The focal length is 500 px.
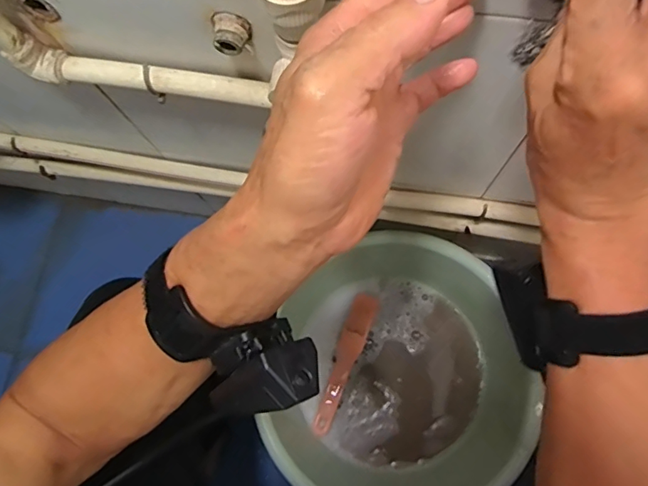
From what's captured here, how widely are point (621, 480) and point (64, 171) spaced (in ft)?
2.457

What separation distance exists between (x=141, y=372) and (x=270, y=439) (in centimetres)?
42.2

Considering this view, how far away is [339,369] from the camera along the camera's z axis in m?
0.788

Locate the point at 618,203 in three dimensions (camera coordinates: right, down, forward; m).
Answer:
(0.145, -0.019, 0.245)

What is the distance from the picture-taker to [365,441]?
2.503ft

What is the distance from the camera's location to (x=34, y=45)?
15.92 inches

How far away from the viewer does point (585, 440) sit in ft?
0.845

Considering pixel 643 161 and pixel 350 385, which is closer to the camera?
pixel 643 161

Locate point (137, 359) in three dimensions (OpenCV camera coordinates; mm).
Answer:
(-102, 64, 272)

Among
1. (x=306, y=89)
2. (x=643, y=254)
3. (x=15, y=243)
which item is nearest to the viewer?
(x=306, y=89)

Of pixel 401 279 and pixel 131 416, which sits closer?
pixel 131 416

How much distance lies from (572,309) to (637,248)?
4.3 cm

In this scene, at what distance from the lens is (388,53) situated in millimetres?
182

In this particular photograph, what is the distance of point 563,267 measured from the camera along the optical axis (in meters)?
0.260

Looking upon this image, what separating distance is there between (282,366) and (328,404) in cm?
55.1

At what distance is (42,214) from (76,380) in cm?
77.2

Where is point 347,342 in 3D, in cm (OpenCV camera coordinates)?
(3.7, 15.9, 79.2)

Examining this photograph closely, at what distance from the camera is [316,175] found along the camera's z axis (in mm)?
187

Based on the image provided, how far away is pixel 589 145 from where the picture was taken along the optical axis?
0.721ft

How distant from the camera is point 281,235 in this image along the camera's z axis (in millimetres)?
206

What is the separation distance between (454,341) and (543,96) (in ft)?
1.989

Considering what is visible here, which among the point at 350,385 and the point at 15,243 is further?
the point at 15,243

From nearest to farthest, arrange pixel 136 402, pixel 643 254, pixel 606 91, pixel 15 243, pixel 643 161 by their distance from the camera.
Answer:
pixel 606 91 → pixel 643 161 → pixel 643 254 → pixel 136 402 → pixel 15 243
